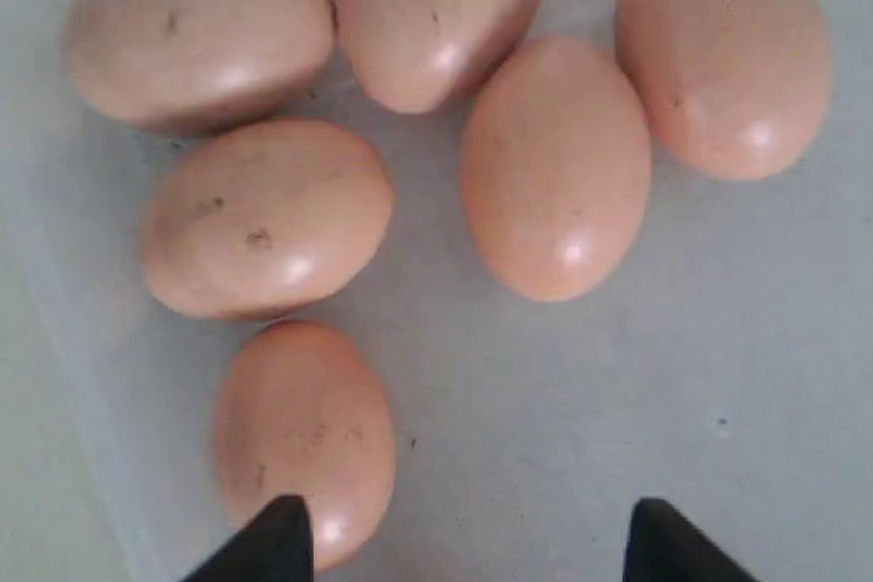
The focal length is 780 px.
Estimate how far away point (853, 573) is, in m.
0.22
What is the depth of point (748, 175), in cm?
17.3
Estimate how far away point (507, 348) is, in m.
0.21
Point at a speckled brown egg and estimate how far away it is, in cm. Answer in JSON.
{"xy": [556, 140], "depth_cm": 16.0}
